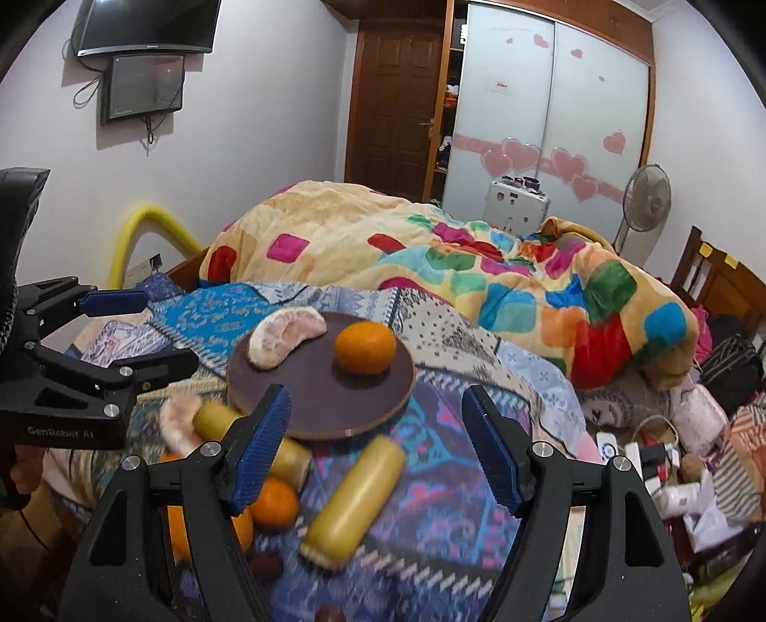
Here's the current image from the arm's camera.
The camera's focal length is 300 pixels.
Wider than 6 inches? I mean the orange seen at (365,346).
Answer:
No
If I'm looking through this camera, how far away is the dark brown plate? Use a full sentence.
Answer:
In camera coordinates, the dark brown plate has a depth of 10.7 inches.
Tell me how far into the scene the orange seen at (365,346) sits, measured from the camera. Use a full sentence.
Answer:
From the viewpoint of this photo, the orange seen at (365,346) is 11.3 inches away.
